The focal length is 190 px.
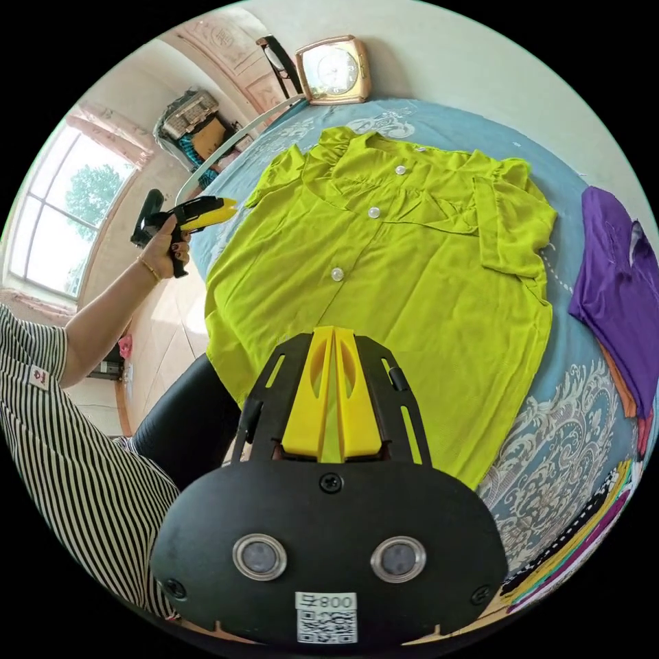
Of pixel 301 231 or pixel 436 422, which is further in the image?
pixel 301 231

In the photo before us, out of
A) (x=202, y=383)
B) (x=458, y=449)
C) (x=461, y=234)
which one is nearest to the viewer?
(x=458, y=449)

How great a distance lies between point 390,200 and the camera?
322 millimetres

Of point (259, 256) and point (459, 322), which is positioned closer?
point (459, 322)

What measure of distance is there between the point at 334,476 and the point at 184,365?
190.0cm

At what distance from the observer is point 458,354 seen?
0.798 ft

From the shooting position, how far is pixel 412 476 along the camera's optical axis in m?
0.045

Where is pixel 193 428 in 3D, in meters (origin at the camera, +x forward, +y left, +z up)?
(0.325, 0.301, -0.199)

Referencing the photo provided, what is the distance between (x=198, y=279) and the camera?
1.578 m

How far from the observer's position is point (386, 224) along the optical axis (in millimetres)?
318

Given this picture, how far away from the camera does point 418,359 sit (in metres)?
0.261

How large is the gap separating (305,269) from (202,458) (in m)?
0.469

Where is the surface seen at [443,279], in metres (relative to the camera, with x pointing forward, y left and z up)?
(0.267, -0.173, 0.090)

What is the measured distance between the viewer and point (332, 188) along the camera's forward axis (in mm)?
375

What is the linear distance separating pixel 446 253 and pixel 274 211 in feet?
1.393

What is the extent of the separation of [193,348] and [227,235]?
1299mm

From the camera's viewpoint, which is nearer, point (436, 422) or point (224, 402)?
point (436, 422)

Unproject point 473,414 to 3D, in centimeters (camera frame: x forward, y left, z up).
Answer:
(21.8, -20.0, -11.0)

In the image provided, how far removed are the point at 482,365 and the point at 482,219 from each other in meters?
0.261

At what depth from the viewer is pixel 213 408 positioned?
0.349 m

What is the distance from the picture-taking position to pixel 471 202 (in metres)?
0.264

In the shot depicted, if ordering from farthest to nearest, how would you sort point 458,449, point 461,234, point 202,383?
point 202,383 > point 461,234 > point 458,449

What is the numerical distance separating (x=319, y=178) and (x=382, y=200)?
0.191m
